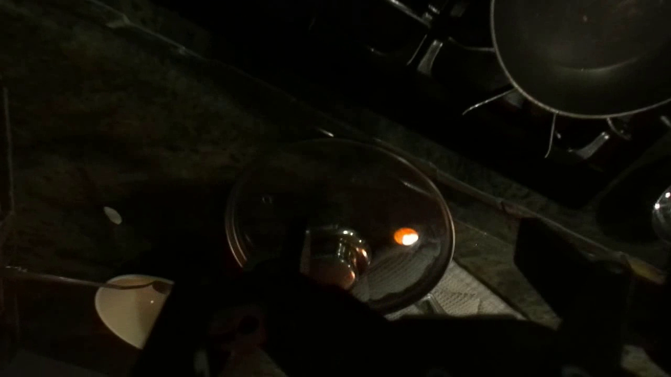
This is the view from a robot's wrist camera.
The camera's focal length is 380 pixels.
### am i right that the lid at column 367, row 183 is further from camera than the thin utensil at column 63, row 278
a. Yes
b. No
b

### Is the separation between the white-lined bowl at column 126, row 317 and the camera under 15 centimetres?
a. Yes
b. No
b

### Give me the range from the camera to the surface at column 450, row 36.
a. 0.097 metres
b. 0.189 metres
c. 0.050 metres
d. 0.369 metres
d

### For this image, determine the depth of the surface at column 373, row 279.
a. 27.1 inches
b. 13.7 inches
b

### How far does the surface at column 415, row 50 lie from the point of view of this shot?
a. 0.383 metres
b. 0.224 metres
a

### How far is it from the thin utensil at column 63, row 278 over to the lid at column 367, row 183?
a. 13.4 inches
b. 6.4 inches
a

